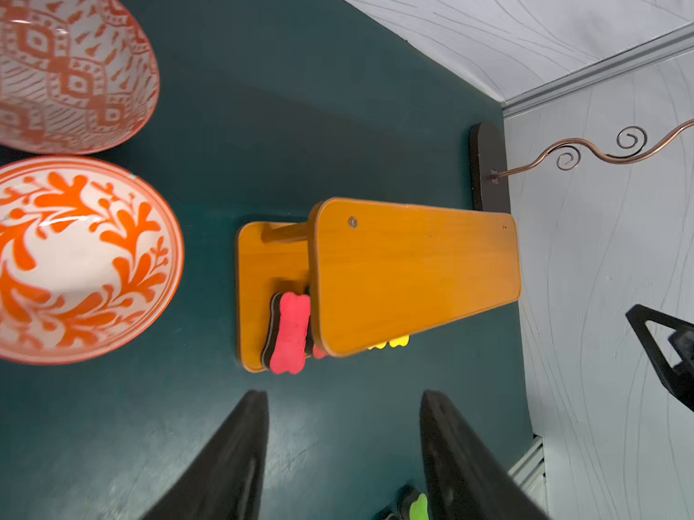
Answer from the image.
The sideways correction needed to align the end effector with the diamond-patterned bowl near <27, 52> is 21.7 cm left.
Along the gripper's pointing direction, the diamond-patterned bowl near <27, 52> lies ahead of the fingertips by 18.0 cm.
